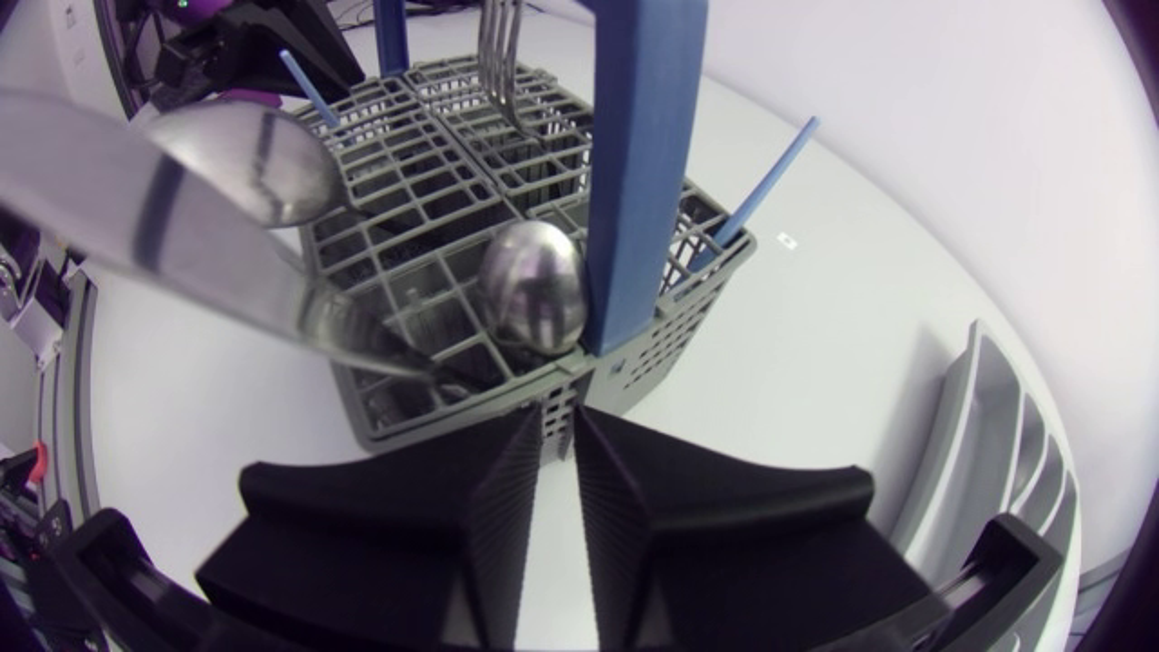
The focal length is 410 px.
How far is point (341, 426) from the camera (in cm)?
20.5
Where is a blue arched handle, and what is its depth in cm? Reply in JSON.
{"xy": [645, 163], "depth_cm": 7.5}
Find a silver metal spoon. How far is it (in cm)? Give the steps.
Location: (535, 288)
Edges: (525, 222), (539, 353)
Size in the image = sqrt((539 - 525)^2 + (353 - 222)^2) = 132 px
True size ≈ 3.3 cm
Depth = focal length * true size / size in the image = 410 * 3.3 / 132 = 10.2 cm
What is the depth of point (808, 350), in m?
0.259
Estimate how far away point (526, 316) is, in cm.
9.9
